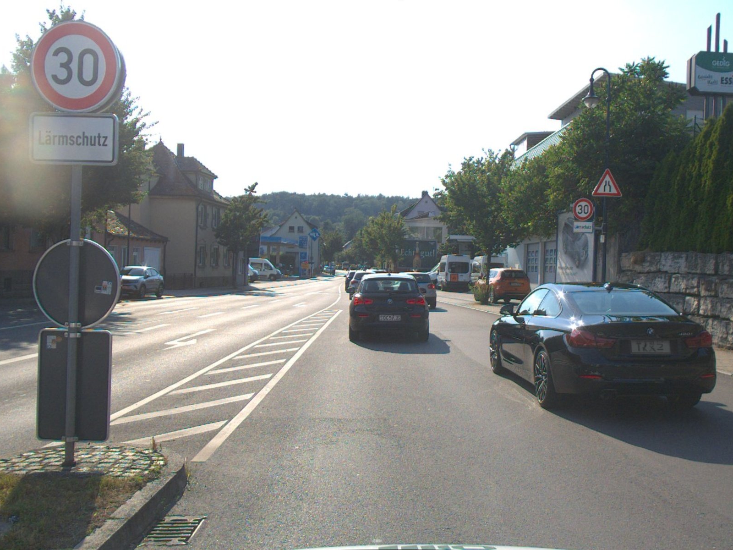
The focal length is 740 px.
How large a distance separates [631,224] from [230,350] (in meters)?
12.3

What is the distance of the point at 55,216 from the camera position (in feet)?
98.6

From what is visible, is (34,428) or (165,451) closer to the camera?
(165,451)

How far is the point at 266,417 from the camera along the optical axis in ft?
26.2

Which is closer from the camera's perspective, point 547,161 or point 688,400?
point 688,400

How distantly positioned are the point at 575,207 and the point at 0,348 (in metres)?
14.8

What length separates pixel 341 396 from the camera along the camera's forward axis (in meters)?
9.23

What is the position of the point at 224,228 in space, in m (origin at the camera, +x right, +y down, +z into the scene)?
(-10.86, -3.41, 57.27)

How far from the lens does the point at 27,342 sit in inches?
630

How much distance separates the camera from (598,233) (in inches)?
879

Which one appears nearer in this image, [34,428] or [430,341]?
[34,428]

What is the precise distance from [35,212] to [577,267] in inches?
799

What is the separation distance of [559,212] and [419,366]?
15331mm

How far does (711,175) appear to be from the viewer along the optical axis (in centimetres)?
1660

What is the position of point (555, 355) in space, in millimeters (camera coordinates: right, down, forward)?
(2093, 853, 8134)

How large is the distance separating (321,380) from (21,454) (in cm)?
474

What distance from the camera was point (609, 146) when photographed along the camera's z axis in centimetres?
2076

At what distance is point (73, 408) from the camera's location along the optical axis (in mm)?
8588

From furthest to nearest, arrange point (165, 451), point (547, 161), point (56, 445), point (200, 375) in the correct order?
point (547, 161), point (200, 375), point (56, 445), point (165, 451)

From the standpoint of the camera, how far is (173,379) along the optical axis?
1076cm

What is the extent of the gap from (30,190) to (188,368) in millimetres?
19967

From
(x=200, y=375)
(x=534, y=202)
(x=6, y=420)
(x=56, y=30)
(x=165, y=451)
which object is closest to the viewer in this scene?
(x=56, y=30)

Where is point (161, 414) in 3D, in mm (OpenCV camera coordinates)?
(-2232, 1442, 8173)
